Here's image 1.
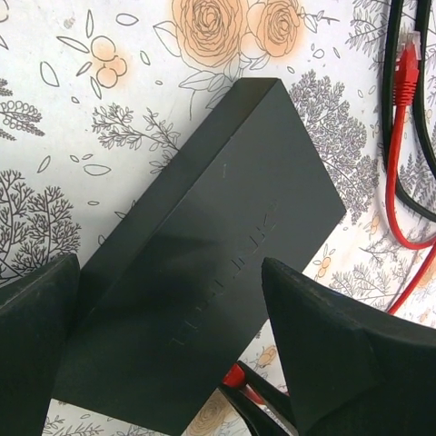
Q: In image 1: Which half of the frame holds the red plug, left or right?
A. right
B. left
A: A. right
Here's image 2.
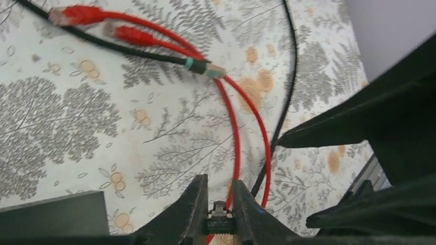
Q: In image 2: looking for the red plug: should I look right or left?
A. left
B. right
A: A. left
